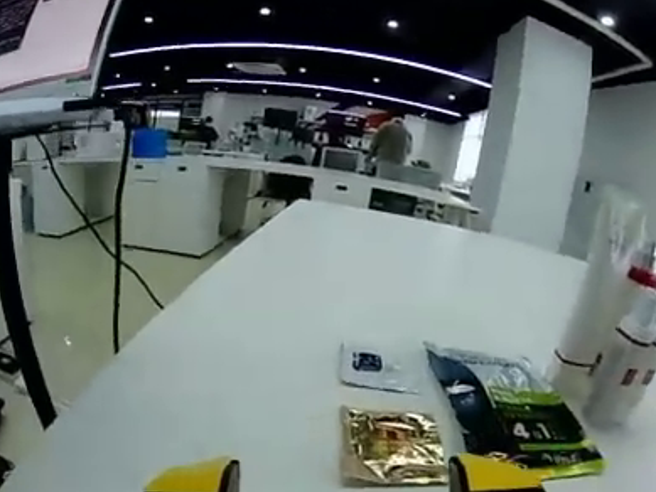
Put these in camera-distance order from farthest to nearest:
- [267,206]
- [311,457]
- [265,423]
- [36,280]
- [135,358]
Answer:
[267,206], [36,280], [135,358], [265,423], [311,457]

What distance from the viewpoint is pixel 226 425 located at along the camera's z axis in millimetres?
178

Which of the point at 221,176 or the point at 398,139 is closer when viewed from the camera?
the point at 221,176

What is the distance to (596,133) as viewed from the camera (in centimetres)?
264.7

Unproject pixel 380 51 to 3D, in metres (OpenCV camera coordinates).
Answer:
(0.637, -2.524, 4.059)

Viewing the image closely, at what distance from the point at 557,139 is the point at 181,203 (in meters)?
2.88

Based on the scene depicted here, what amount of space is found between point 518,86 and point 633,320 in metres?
2.73

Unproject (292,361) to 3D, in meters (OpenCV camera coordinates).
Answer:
(-0.027, 0.085, 0.252)

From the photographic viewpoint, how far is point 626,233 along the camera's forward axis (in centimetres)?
22.1

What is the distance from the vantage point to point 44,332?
1279 millimetres

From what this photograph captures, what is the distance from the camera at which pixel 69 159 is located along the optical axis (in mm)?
2385

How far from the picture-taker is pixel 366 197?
92.03 inches

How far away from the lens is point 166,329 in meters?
0.27

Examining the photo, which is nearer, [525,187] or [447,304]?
[447,304]

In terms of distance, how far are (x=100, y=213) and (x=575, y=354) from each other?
359.2 centimetres

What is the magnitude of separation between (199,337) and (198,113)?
527.6cm

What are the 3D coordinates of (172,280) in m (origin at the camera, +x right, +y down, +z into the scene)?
(-0.965, 0.191, 2.065)

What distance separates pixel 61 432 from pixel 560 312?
1.963 feet

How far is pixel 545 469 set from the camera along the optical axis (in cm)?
15.7

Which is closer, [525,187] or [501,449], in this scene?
[501,449]

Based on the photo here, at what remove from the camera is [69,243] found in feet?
8.16

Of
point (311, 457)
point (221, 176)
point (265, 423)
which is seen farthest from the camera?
point (221, 176)

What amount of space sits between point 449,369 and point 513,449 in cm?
9.2
